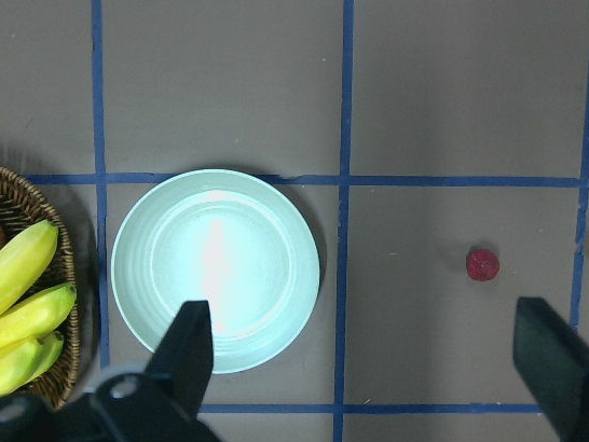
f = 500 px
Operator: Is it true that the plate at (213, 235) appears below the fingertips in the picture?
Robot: No.
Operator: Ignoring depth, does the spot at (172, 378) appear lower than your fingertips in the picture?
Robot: Yes.
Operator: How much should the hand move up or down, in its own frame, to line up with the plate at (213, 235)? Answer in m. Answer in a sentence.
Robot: Shift 0.077 m down.
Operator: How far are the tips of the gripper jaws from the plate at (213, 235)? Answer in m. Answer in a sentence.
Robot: I estimate 0.360 m.
